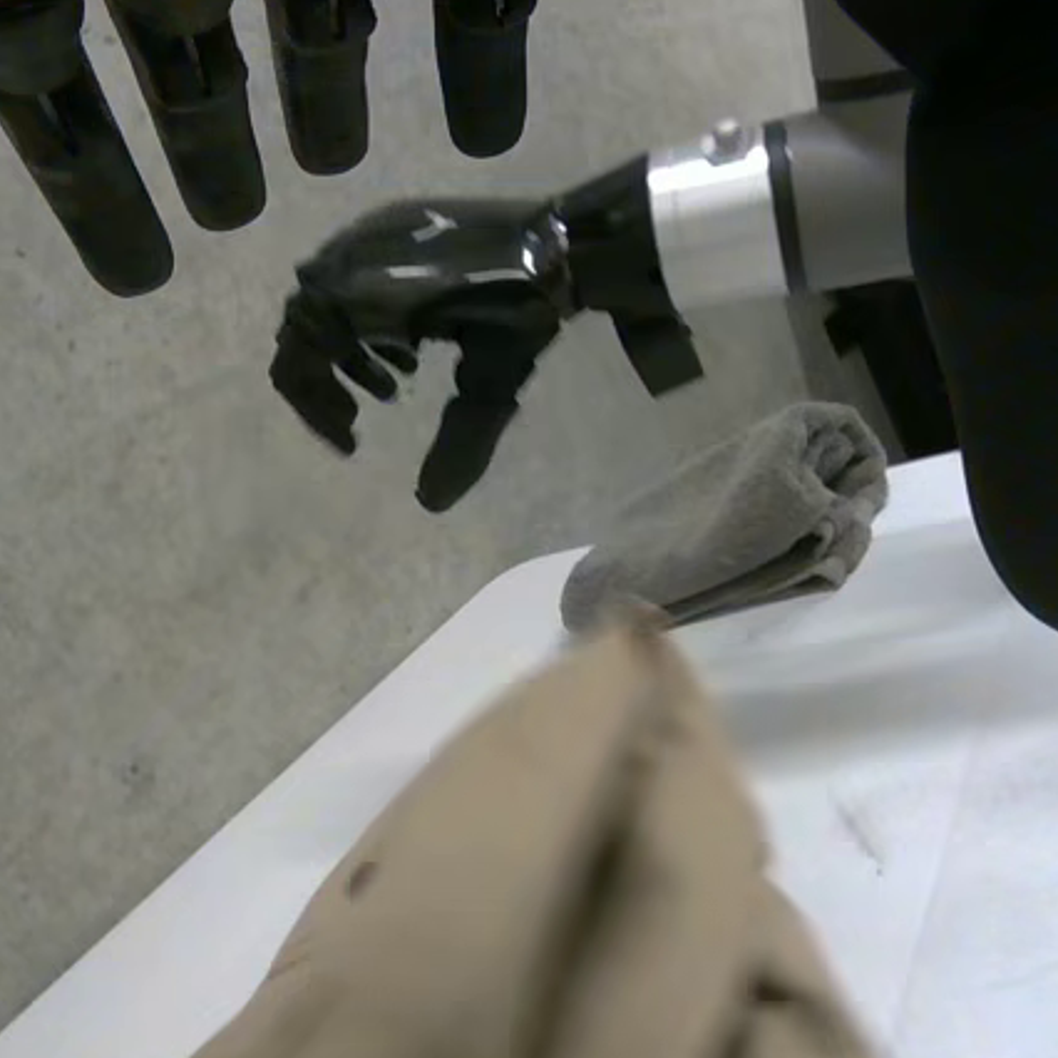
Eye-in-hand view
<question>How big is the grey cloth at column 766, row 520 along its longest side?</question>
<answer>~9.5 inches</answer>
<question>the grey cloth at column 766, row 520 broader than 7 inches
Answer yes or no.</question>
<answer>no</answer>
